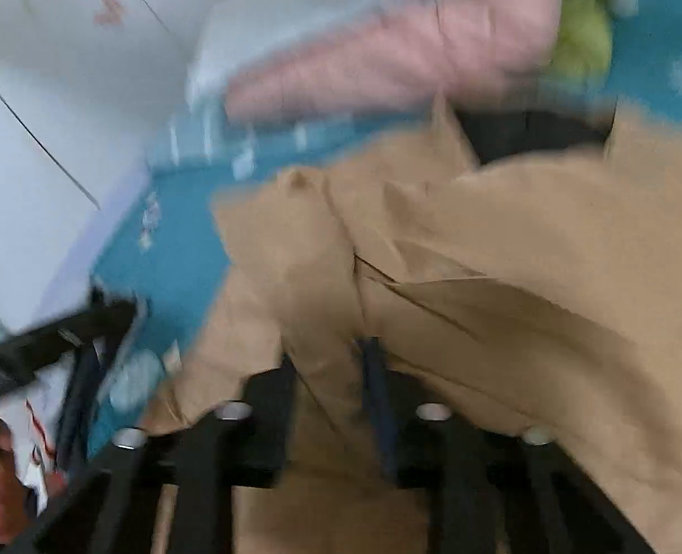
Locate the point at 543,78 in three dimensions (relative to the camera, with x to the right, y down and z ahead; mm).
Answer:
(195, -186, 246)

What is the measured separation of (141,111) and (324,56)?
19.17 inches

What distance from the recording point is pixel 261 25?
1.145 ft

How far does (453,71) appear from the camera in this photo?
28.6cm

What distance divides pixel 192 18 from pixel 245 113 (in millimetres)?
512

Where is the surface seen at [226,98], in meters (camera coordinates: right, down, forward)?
(-0.154, -0.242, 0.405)

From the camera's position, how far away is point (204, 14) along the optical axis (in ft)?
2.104

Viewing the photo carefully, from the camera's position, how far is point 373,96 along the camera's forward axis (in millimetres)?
352

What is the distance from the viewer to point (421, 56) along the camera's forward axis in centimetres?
29.6

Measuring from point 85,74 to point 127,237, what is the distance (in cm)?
36.8

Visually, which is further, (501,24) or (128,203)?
(128,203)

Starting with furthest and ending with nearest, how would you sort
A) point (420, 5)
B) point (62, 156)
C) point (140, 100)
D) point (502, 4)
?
1. point (140, 100)
2. point (62, 156)
3. point (420, 5)
4. point (502, 4)

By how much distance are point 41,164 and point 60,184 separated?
0.060 metres

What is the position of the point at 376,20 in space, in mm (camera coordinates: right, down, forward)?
(42, -276, 297)

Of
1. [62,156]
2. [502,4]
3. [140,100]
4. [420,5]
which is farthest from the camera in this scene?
[140,100]

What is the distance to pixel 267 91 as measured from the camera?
394mm

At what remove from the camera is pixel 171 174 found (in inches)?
25.12

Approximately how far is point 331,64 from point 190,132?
370 mm

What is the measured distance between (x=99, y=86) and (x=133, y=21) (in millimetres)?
186

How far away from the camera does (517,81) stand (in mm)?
258

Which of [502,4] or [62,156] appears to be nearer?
[502,4]

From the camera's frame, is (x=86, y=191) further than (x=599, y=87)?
Yes

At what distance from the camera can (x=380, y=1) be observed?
0.284 meters
